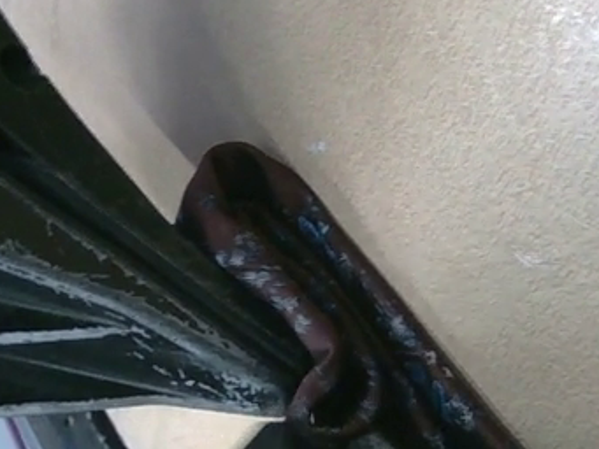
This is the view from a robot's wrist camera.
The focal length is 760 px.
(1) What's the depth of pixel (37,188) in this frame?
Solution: 13.6 centimeters.
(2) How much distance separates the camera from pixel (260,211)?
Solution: 16.6 centimeters.
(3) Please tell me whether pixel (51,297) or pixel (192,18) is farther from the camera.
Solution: Pixel (192,18).
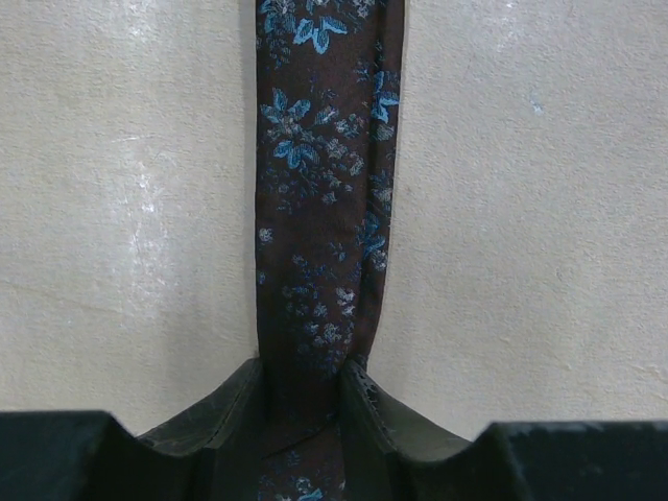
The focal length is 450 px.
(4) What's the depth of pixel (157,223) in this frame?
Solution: 13.8 centimeters.
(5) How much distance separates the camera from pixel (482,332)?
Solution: 15.3 centimeters.
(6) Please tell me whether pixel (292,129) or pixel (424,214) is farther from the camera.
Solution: Pixel (424,214).
